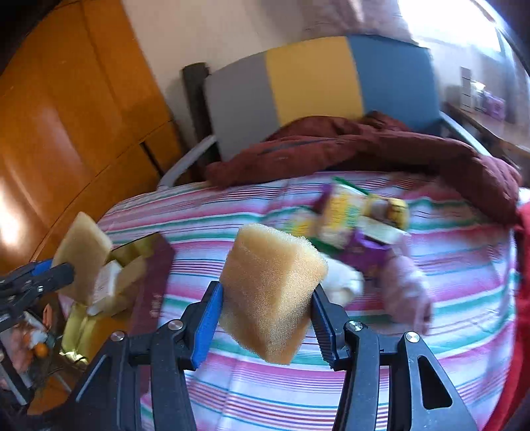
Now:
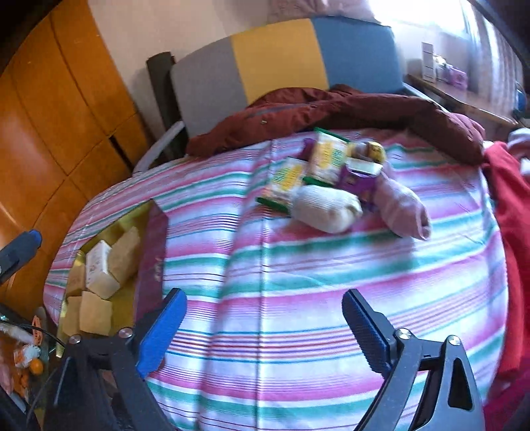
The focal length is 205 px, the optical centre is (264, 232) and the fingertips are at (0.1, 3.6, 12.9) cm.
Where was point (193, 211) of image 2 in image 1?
[199, 250]
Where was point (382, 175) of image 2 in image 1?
[393, 251]
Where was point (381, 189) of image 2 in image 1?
[387, 269]
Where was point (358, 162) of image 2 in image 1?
[374, 224]
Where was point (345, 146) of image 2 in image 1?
[364, 201]
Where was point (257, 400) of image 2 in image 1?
out of view
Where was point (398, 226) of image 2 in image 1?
[399, 315]
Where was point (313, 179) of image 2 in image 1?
[320, 241]
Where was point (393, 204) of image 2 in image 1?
[395, 291]
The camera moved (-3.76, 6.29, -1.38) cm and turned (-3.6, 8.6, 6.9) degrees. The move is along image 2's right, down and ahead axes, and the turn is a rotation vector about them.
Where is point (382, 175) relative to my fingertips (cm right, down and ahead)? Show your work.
Same point in image 1: (393, 251)
Lens distortion: too large to triangulate
Depth: about 21.4 cm
Right of the camera: about 14.6 cm
Down from the camera: about -7.0 cm
From the fingertips = (right, down, depth) - fingertips = (14.6, -7.0, 21.4) - (0.1, 3.6, 12.9) = (14.5, -10.6, 8.5) cm
Would closing now pinch that exact spot? no
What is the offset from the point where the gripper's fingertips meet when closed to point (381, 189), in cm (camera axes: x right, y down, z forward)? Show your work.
Same point in image 1: (387, 269)
Lens distortion: too large to triangulate
Depth: about 21.3 cm
Right of the camera: about 14.1 cm
Down from the camera: about -5.2 cm
From the fingertips = (right, down, depth) - fingertips = (14.1, -5.2, 21.3) - (0.1, 3.6, 12.9) = (14.0, -8.8, 8.4) cm
Would closing now pinch that exact spot? no
